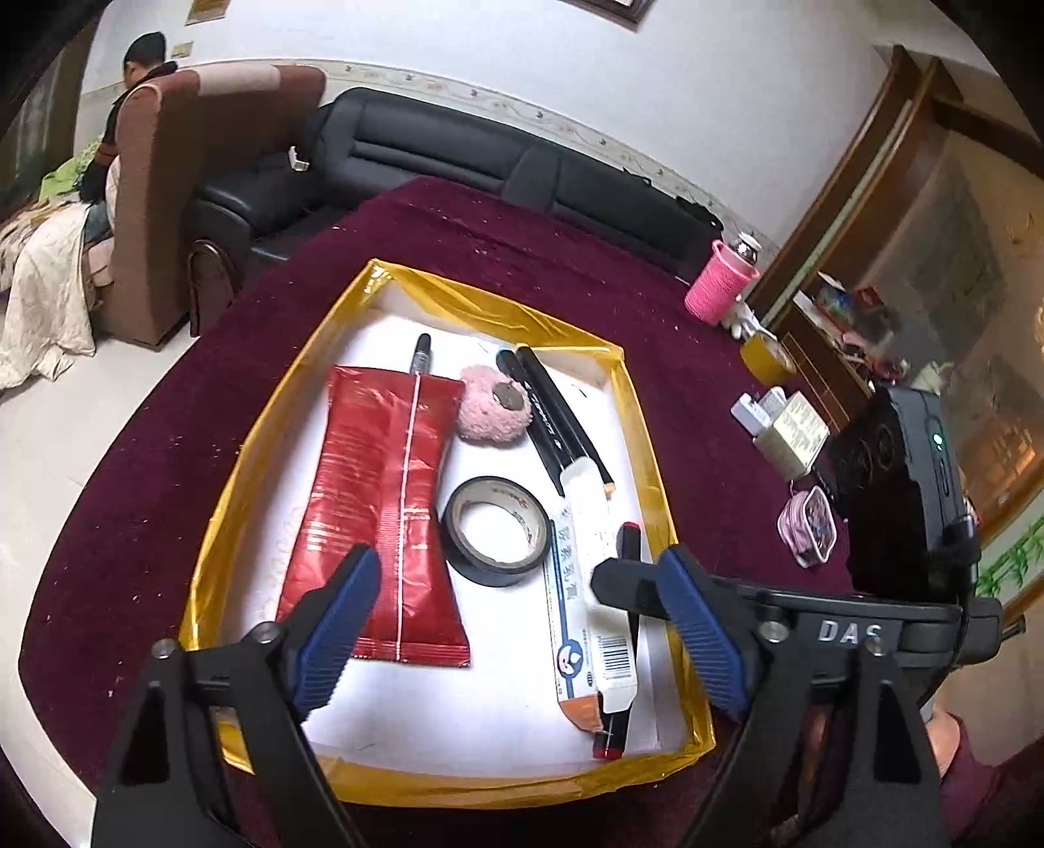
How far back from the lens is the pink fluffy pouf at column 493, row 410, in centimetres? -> 24.7 centimetres
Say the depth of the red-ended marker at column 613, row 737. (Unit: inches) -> 5.8 inches
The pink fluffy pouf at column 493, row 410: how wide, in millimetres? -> 48 millimetres
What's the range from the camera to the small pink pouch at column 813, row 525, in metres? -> 0.325 metres
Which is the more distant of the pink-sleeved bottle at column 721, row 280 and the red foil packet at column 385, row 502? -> the pink-sleeved bottle
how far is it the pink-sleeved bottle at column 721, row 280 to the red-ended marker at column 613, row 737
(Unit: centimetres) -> 68.9 centimetres
